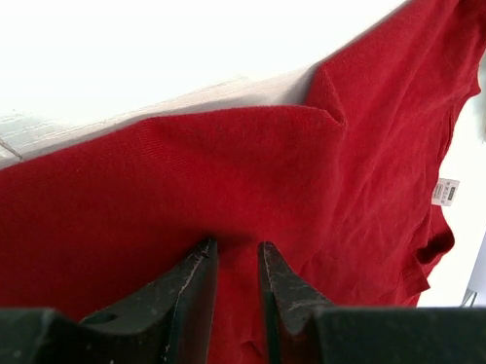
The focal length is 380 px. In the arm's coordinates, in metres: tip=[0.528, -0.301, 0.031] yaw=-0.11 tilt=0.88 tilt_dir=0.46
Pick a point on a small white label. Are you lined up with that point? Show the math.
Small white label: at (446, 193)
Spot straight below the gripper: (226, 243)
Offset right in the picture ≈ 0.286 m
Offset up in the picture ≈ -0.070 m, after correcting for the viewing angle (in raw pixels, the point is above the landing spot)
Picture right, in the arm's axes = (cos(yaw), sin(yaw)) = (cos(-0.11), sin(-0.11)) = (0.994, -0.110)
Picture up, in the arm's axes = (-sin(yaw), cos(yaw)) = (0.110, 0.994)
Move = offset right · picture right + offset up · picture up = 0.286 · (0.994, -0.110) + (-0.070) · (0.110, 0.994) = (0.277, -0.101) m
New position = tip + move = (0.528, -0.301) + (0.277, -0.101) = (0.805, -0.402) m
Distance to move = √(0.277² + (-0.101)²) = 0.295 m
Lined up (within 0.02 m)? 0.295 ≥ 0.02, so no
